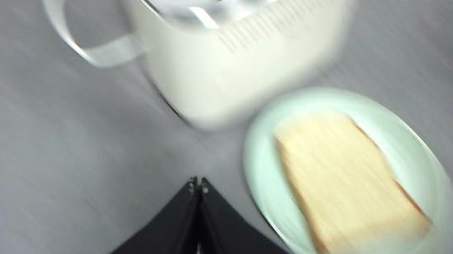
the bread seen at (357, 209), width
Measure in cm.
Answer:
I'd estimate 11.0 cm.
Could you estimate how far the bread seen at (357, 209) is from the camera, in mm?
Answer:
The bread seen at (357, 209) sits about 384 mm away.
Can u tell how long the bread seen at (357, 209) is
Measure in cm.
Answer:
16.2 cm or so.
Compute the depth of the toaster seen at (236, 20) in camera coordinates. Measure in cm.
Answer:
The toaster seen at (236, 20) sits about 32.4 cm away.
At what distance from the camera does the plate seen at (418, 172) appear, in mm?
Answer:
I'd estimate 408 mm.
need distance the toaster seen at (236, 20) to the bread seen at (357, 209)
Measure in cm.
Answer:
22.9 cm or so.
